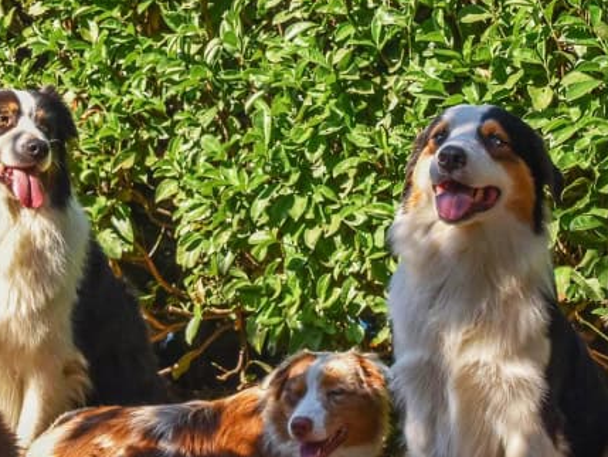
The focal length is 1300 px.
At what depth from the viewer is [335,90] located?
21.1ft

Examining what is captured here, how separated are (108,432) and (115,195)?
2.03m

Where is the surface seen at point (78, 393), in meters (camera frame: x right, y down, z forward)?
(-1.16, 0.85, 6.67)

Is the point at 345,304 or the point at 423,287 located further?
the point at 345,304

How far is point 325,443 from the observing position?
5620mm

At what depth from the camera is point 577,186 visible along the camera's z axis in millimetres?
6084

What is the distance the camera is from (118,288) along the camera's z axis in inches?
274

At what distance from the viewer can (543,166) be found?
500cm

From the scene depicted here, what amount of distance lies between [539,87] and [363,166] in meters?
1.02

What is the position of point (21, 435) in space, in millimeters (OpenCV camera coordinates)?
(-1439, 1051, 6578)

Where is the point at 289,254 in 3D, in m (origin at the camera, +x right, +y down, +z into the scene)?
(-0.07, 0.14, 6.69)

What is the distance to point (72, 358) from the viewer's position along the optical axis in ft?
21.7

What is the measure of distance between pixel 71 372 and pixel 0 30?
2593 mm

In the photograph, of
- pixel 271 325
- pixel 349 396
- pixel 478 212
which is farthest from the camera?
pixel 271 325

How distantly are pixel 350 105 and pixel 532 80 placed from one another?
0.92 meters

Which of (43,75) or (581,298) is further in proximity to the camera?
(43,75)

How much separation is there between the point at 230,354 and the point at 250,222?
2.38 m

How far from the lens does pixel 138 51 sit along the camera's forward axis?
24.2 feet

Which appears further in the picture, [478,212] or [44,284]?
[44,284]

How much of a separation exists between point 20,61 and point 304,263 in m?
2.83

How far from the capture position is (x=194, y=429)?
6.04 m

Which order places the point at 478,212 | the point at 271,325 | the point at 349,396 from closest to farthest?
1. the point at 478,212
2. the point at 349,396
3. the point at 271,325

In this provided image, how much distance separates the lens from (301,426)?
5520 mm
